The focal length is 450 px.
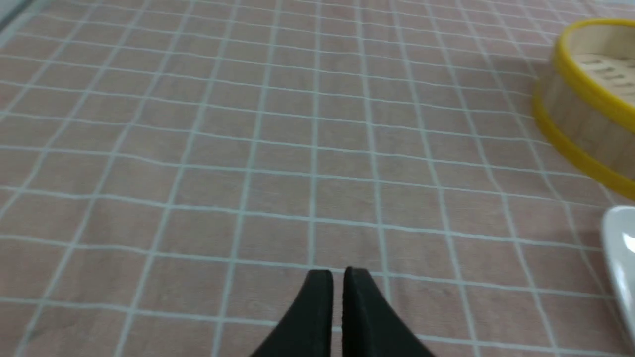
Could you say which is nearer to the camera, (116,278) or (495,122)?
(116,278)

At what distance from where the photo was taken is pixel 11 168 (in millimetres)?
304

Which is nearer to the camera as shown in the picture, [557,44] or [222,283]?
[222,283]

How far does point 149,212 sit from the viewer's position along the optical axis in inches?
11.51

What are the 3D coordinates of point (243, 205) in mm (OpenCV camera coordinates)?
(-52, 15, 307)

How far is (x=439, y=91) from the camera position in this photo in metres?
0.443

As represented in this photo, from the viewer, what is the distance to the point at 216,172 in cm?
32.6

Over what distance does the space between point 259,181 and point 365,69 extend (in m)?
0.196

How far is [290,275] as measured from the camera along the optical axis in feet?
0.893

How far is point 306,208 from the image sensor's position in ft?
1.025

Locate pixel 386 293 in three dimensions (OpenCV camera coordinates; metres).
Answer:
(0.040, 0.066, 0.272)

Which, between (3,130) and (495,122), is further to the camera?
(495,122)

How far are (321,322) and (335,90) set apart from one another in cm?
35.3

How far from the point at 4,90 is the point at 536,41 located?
1.838 ft

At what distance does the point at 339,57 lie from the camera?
0.466 m

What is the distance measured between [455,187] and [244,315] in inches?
7.42

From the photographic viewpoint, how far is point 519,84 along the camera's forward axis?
472 mm

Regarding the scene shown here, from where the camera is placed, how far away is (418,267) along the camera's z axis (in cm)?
28.8

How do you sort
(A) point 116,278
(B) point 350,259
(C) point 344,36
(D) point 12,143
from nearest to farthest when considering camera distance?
1. (A) point 116,278
2. (B) point 350,259
3. (D) point 12,143
4. (C) point 344,36

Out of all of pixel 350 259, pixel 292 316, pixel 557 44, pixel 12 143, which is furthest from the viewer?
pixel 557 44

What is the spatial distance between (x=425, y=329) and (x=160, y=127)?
0.805 ft

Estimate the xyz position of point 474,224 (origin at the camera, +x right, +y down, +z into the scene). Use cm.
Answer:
(11.0, 2.9, 32.1)

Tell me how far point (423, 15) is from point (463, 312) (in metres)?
0.419
